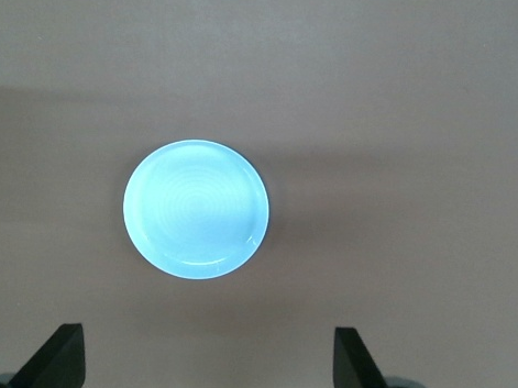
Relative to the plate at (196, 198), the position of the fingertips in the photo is lower.
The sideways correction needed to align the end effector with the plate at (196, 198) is 4 centimetres to the left.
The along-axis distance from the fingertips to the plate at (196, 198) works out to 39 centimetres.
